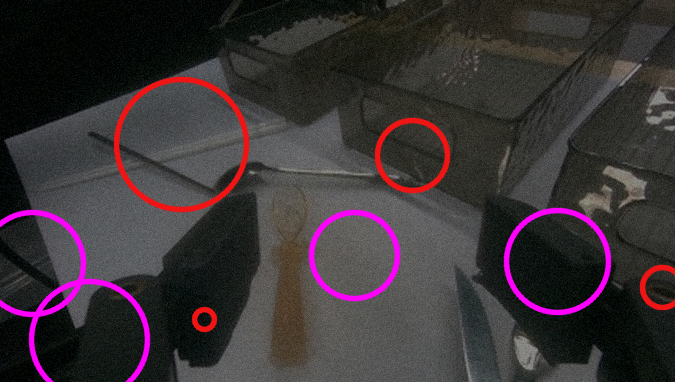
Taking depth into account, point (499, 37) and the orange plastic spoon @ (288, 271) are 382 mm apart.
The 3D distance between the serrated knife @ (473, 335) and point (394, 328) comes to 43 mm.
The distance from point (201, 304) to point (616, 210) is 196 mm.
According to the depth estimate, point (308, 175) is 303 mm from the camera.
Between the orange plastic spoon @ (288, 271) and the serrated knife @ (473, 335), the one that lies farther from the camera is the orange plastic spoon.
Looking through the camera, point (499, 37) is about 415 mm away.
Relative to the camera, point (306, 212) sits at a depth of 266 mm.
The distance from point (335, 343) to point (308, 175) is 150 mm.
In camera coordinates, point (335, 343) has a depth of 192 mm.
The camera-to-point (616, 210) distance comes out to 170 mm.
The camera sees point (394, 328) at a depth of 194 mm.
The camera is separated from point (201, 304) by 66 mm.
